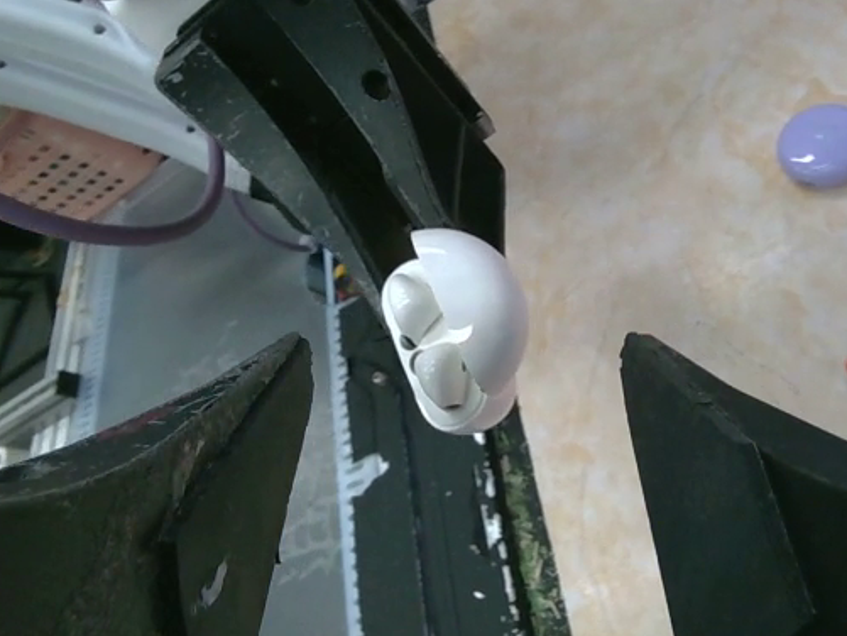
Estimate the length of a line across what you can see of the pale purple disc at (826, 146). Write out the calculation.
Physical span ≈ 4.8 cm
Endpoints: (807, 108), (844, 182)
Apparent span = sqrt((844 - 807)^2 + (182 - 108)^2) = 83 px
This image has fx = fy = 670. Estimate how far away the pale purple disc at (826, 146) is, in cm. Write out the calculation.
Distance = focal length * physical span / apparent span = 670 * 4.8 / 83 = 38.7 cm
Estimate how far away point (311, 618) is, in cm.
45.3
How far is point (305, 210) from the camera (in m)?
0.197
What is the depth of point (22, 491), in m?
0.065
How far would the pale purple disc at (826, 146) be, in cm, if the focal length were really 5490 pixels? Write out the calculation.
Distance = focal length * physical span / apparent span = 5490 * 4.8 / 83 = 317.5 cm
